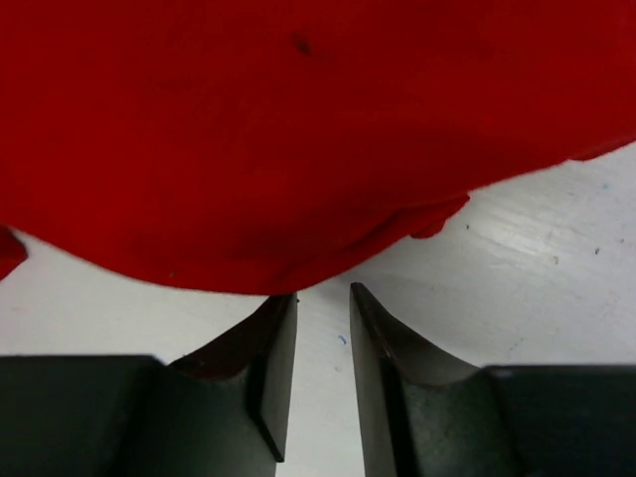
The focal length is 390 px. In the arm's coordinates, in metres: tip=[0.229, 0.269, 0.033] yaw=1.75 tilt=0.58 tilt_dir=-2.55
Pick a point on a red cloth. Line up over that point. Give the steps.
Red cloth: at (243, 146)
Where the gripper would land: (335, 269)
Offset right in the picture: about -0.026 m
Offset up in the picture: about 0.054 m
Picture right, in the arm's axes = (cos(yaw), sin(yaw)) = (cos(1.75), sin(1.75)) = (-0.178, 0.984)
Picture up, in the arm's axes = (-sin(yaw), cos(yaw)) = (-0.984, -0.178)
Move = offset right * picture right + offset up * picture up = -0.026 * (-0.178, 0.984) + 0.054 * (-0.984, -0.178) = (-0.049, -0.035) m
Goal = tip + move = (0.229, 0.269) + (-0.049, -0.035) = (0.180, 0.234) m
Length of the move = sqrt((-0.049)^2 + (-0.035)^2) = 0.060 m
Lined up already (within 0.02 m)? 0.060 >= 0.02, so no
